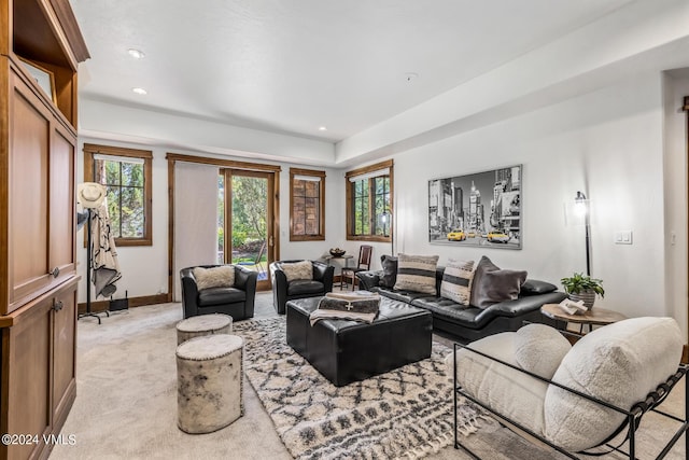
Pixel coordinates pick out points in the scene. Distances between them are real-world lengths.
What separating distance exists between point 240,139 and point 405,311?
3996mm

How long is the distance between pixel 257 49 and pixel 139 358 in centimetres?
309

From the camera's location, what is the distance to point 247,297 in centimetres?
412

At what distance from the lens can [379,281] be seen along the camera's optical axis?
4.39 meters

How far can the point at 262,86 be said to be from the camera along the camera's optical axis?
3717 millimetres

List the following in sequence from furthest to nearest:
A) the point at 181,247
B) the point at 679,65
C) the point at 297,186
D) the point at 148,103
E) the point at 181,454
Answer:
1. the point at 297,186
2. the point at 181,247
3. the point at 148,103
4. the point at 679,65
5. the point at 181,454

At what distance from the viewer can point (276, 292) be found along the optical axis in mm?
4453

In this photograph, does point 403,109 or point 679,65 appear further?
point 403,109

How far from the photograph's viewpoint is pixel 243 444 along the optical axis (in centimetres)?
179

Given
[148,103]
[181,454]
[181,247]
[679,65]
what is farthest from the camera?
[181,247]

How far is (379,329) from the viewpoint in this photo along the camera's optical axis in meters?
2.56

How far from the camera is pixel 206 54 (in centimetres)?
300

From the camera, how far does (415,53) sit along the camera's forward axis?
2.99 metres

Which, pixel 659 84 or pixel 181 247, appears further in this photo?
pixel 181 247

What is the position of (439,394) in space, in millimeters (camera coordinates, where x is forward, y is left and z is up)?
(2275, -685, -1184)

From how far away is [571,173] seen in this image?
3.26m

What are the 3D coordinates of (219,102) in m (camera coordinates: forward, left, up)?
(4.22, 1.67, 1.69)

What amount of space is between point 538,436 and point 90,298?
545cm

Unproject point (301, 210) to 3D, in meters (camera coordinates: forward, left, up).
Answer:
(6.50, 0.87, 0.40)

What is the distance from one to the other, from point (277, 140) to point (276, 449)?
4.86 metres

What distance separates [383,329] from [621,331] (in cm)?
159

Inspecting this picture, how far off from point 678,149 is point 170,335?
5.29 metres

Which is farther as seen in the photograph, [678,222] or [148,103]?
[148,103]
